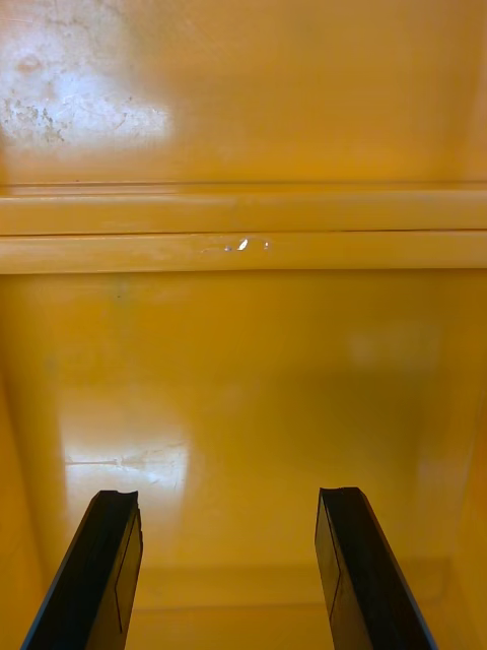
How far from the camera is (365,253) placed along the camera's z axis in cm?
15.9

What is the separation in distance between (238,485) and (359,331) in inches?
5.17

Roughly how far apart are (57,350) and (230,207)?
0.490ft

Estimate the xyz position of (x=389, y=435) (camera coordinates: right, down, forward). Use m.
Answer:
(0.101, 0.078, 0.259)

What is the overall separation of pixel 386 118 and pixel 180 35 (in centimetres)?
11.1

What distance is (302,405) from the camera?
0.25 meters

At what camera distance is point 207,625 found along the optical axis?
29.3cm

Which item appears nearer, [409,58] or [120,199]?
[120,199]

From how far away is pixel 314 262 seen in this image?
16.0 cm

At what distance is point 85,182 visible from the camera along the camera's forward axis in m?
0.21

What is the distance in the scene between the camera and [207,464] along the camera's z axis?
26.3cm

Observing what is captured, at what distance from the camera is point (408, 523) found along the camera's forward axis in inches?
11.04

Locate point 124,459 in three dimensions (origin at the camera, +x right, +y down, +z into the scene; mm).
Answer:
(-72, 95, 262)

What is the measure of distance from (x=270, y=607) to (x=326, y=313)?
234 millimetres

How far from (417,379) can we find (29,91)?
0.27m

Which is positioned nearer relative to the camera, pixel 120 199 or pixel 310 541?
pixel 120 199

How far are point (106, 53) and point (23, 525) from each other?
0.29 meters

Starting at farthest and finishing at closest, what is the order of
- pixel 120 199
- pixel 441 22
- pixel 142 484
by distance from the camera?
pixel 142 484, pixel 441 22, pixel 120 199

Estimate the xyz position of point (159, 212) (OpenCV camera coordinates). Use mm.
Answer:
(-28, -39, 153)

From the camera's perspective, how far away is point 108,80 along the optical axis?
0.649 feet

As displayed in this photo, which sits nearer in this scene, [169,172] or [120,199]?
[120,199]

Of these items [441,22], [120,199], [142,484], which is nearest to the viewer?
[120,199]

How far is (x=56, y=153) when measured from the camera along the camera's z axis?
0.21 metres
